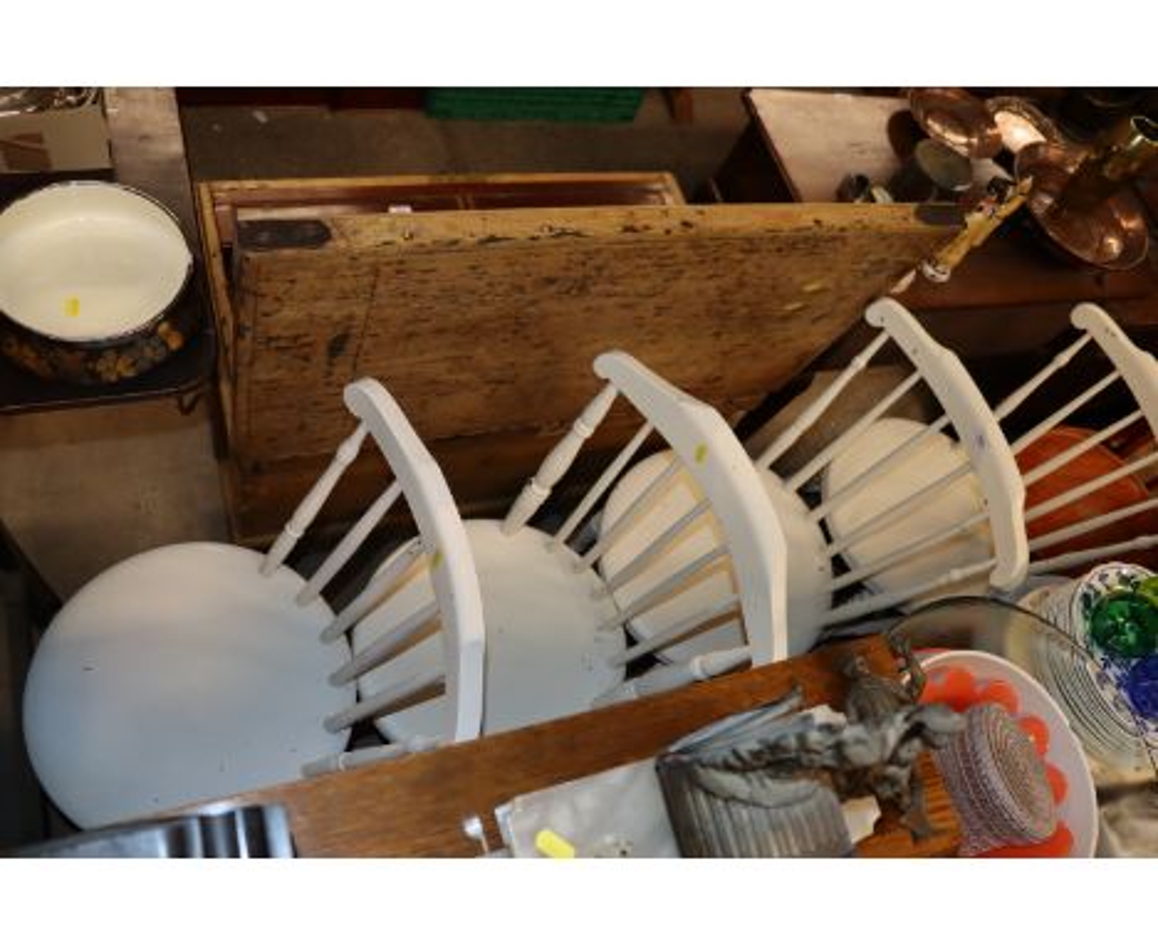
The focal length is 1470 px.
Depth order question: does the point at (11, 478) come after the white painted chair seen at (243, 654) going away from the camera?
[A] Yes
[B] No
[A] Yes
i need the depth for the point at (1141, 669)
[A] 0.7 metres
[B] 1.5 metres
[B] 1.5 metres
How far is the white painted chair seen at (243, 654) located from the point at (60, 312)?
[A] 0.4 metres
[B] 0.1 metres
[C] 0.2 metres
[A] 0.4 metres
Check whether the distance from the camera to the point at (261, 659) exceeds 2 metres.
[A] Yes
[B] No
[B] No
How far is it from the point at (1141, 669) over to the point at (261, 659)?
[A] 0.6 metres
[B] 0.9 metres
[B] 0.9 metres
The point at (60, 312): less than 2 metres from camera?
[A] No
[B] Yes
[B] Yes
